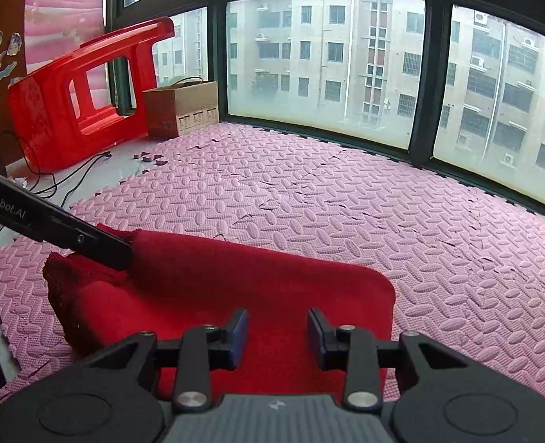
Point (107,87) is how far from the camera? 107.2 centimetres.
how far between the red plastic stool @ (81,90) and the cardboard box @ (181,108) 51.0 centimetres.
State how much farther from the camera point (152,64) is than point (450,439). 69.2 centimetres.
how far between point (107,87) and point (223,345) 138.8 centimetres.
Need to know if the red plastic stool @ (81,90) is further from the camera than the cardboard box @ (181,108). (yes/no) Yes.
